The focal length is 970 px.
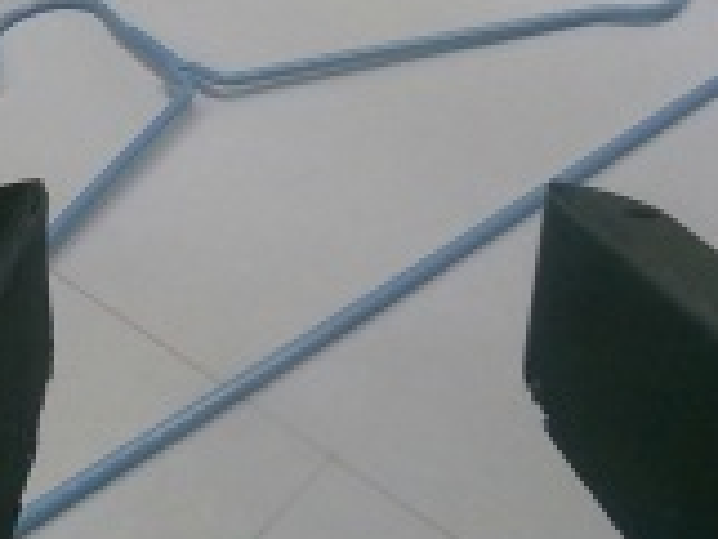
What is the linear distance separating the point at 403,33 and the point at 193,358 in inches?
5.97

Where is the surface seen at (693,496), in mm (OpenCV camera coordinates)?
(25, 17, 81)

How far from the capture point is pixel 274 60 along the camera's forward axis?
12.64 inches

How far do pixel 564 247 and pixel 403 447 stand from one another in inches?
4.86

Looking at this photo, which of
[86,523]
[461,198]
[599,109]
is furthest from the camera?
[599,109]

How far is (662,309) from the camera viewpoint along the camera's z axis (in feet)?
0.275

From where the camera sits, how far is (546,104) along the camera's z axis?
300 mm

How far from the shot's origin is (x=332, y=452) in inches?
8.39

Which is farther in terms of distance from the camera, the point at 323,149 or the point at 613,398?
the point at 323,149

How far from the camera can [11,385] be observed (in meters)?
0.081

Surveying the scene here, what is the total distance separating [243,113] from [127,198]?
0.163 ft

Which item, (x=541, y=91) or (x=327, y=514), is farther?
(x=541, y=91)

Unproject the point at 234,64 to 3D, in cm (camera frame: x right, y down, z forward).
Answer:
(-4.2, -6.9, 32.0)

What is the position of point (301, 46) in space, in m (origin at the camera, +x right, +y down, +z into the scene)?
(-0.020, -0.076, 0.326)

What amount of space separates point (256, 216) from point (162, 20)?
0.115 meters

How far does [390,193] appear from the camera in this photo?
273 millimetres

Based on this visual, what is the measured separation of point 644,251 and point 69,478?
15.4 centimetres

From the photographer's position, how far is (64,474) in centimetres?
20.9

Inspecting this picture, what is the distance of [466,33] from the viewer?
0.323 m

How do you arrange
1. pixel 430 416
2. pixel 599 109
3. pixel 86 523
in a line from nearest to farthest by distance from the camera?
pixel 86 523 → pixel 430 416 → pixel 599 109

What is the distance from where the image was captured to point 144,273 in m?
0.251

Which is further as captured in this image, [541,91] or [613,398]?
[541,91]

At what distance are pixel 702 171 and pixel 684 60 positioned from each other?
0.177ft
